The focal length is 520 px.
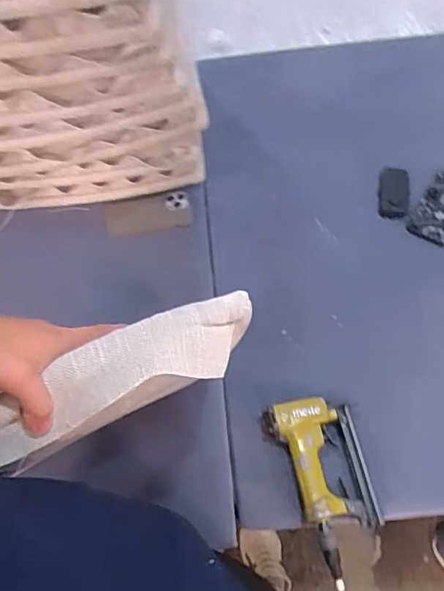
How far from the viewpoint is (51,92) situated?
780 mm

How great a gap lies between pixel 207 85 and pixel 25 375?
89.7 cm

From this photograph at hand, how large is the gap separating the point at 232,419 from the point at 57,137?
54.4 cm

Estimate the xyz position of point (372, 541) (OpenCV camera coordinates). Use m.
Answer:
(0.431, 0.706, 1.443)

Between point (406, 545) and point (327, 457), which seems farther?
point (406, 545)

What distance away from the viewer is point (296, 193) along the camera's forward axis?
1.06 metres

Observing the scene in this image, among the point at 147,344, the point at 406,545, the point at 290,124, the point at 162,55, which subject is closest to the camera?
the point at 147,344

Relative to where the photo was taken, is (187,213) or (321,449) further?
(187,213)

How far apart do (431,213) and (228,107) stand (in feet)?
1.58

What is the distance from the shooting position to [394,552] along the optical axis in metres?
1.42

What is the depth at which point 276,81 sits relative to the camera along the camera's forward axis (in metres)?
1.18

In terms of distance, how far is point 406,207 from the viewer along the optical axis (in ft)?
3.27

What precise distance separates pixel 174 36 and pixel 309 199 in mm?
434

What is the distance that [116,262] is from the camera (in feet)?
3.31

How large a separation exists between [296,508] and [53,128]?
2.311ft

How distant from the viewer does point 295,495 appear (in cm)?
76.1

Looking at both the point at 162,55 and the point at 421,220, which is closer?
the point at 162,55

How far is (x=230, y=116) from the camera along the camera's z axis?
1.14m

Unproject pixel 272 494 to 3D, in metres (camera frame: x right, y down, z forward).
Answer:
(0.078, 0.307, 0.780)

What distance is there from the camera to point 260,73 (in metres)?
1.18

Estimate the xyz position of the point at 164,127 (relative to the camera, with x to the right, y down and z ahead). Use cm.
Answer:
(-9.8, -28.3, 89.2)

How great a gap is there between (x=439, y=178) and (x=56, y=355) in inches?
33.88

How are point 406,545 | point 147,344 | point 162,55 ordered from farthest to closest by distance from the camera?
point 406,545
point 162,55
point 147,344
